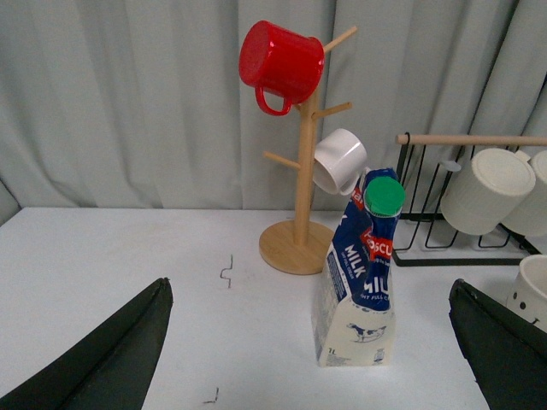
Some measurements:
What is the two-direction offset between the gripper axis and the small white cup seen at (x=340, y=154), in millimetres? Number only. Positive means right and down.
82, 95
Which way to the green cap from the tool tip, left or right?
right
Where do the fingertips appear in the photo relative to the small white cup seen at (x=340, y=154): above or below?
below
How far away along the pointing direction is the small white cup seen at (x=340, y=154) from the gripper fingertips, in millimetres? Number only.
358
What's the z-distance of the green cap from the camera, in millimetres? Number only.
268
